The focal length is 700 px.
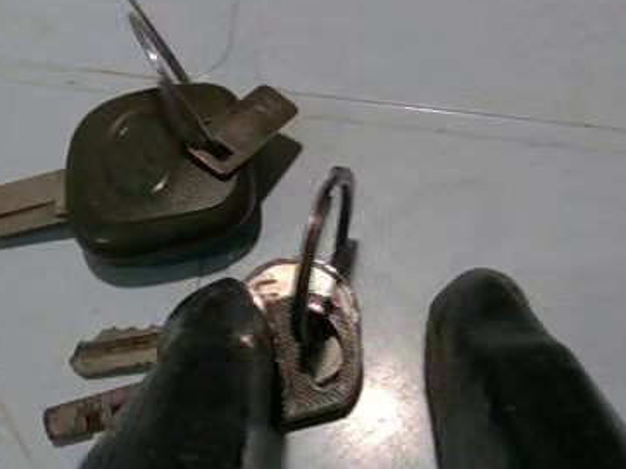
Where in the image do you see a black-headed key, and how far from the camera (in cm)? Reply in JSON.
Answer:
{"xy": [152, 185], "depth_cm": 11.6}

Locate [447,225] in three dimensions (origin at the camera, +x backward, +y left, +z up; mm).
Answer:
(-123, -23, 2)

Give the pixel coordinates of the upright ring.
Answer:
(323, 238)

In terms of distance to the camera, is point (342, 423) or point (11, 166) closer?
point (342, 423)

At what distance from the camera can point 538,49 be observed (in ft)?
0.468

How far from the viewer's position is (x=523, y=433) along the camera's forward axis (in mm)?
68

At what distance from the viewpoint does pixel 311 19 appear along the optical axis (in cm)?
15.1

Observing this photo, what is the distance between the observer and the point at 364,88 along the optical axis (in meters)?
0.140

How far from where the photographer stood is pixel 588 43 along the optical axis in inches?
5.61

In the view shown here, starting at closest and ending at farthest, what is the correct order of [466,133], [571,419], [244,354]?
[571,419], [244,354], [466,133]

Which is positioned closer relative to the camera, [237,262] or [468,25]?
[237,262]

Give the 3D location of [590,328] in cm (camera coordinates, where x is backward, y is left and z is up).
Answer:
(-11.2, -4.4, -1.5)

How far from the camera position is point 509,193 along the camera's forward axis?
12.6cm

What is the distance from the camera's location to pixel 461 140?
5.20 inches

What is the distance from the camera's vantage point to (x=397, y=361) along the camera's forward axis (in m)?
0.109

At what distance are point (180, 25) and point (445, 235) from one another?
0.077 metres

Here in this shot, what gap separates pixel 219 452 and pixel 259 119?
0.072 meters

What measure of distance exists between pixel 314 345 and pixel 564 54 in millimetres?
80
